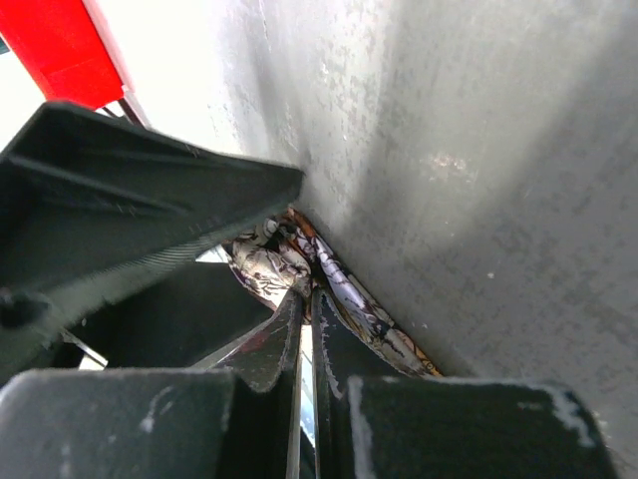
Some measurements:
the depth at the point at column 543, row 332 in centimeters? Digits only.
6.8
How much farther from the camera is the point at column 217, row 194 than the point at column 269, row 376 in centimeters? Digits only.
4.2
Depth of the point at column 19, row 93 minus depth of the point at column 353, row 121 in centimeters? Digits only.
54.4
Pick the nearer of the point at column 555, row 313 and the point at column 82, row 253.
point at column 555, row 313
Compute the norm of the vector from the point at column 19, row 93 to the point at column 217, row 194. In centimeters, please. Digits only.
72.9
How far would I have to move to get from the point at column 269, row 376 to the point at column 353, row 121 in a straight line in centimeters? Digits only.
5.6
